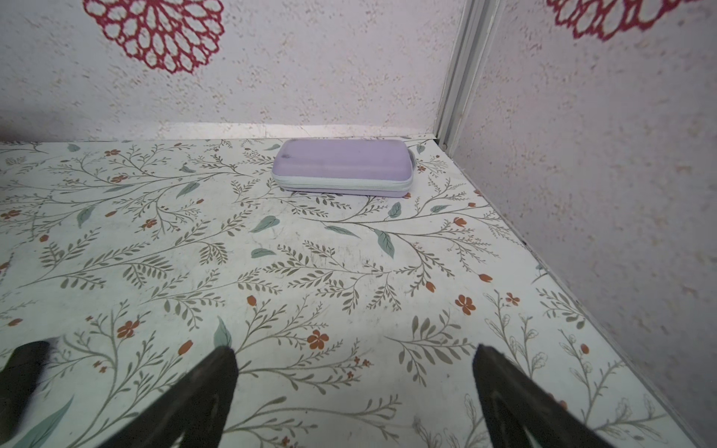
**Shift needed to aim at the lilac zip case near x=341, y=168, excluding any forward motion (cm)? Use a full sentence.**
In the plane normal to the approach direction, the tool must move to align with the lilac zip case near x=341, y=168 by 2.0 cm to the left and 0.0 cm up.

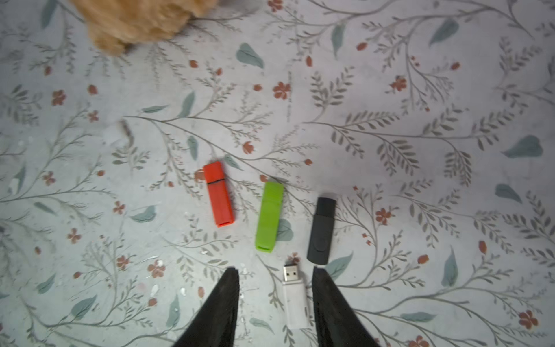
**Shift needed to aim at the white usb drive near x=296, y=297, excluding any forward motion (cm)? Use a full sentence.**
In the plane normal to the approach direction, the tool must move to align with the white usb drive near x=296, y=297 by 1.8 cm to the right and 8.2 cm down.

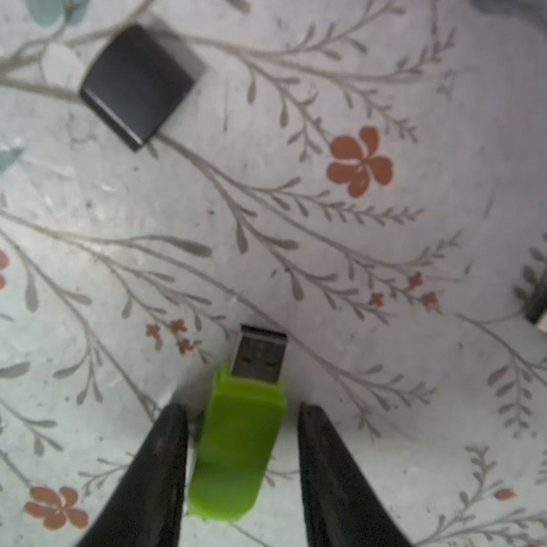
**Shift needed to aim at the loose black cap near x=137, y=84, excluding any forward motion (cm)? Use a full sentence.**
In the plane normal to the approach direction, the tool must move to align with the loose black cap near x=137, y=84 by 2.0 cm to the left and 8.0 cm up.

